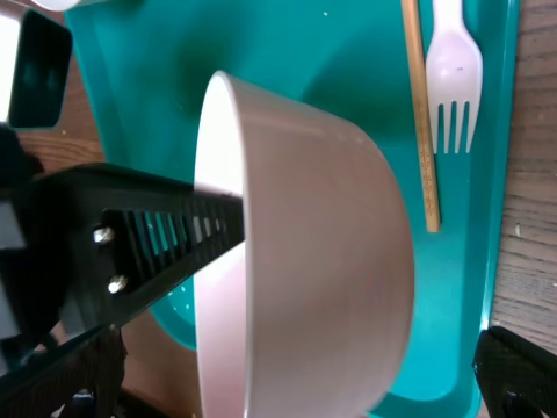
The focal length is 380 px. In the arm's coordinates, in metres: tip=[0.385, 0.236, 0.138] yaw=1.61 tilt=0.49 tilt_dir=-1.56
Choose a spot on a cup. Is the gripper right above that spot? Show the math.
Cup: pixel (304, 295)
Spot straight below the gripper: (315, 322)
Error right in the image: about -0.004 m
Error up in the image: about 0.008 m
Image right, in the arm's axes = (cos(yaw), sin(yaw)) = (cos(1.61), sin(1.61)) = (-0.039, 0.999)
Image up, in the arm's axes = (-sin(yaw), cos(yaw)) = (-0.999, -0.039)
Move = error right * image right + error up * image up = -0.004 * (-0.039, 0.999) + 0.008 * (-0.999, -0.039) = (-0.008, -0.004) m
Target = tip + move = (0.385, 0.236) + (-0.008, -0.004) = (0.377, 0.232) m
Length of the move = sqrt((-0.008)^2 + (-0.004)^2) = 0.009 m
Lined up (within 0.02 m)? 0.009 < 0.02, so yes
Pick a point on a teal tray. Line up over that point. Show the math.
Teal tray: pixel (315, 48)
Spot straight below the gripper: (315, 322)
Error right in the image: about -0.065 m
Error up in the image: about 0.068 m
Image right, in the arm's axes = (cos(yaw), sin(yaw)) = (cos(1.61), sin(1.61)) = (-0.039, 0.999)
Image up, in the arm's axes = (-sin(yaw), cos(yaw)) = (-0.999, -0.039)
Move = error right * image right + error up * image up = -0.065 * (-0.039, 0.999) + 0.068 * (-0.999, -0.039) = (-0.065, -0.068) m
Target = tip + move = (0.385, 0.236) + (-0.065, -0.068) = (0.320, 0.168) m
Length of the move = sqrt((-0.065)^2 + (-0.068)^2) = 0.094 m
Lined up before the move (within 0.02 m)? 0.094 >= 0.02, so no
